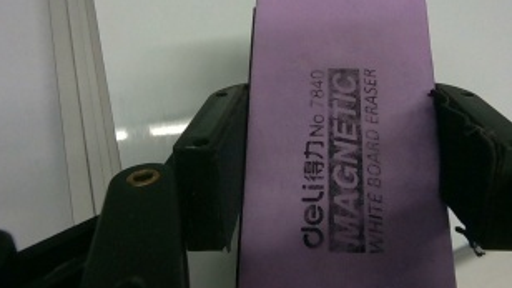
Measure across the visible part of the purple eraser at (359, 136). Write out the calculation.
Physical size ~ 4.4 cm
Endpoints: (248, 136), (436, 136)
Apparent size = 436 - 248 = 188 px
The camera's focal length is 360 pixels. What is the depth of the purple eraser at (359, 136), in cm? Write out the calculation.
Distance from the camera = focal length * physical size / apparent size = 360 * 4.4 / 188 = 8.4 cm
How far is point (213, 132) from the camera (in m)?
0.071
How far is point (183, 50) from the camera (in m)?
0.164
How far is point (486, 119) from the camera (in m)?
0.074
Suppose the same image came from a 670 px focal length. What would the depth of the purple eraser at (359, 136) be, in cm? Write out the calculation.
Distance from the camera = focal length * physical size / apparent size = 670 * 4.4 / 188 = 15.7 cm
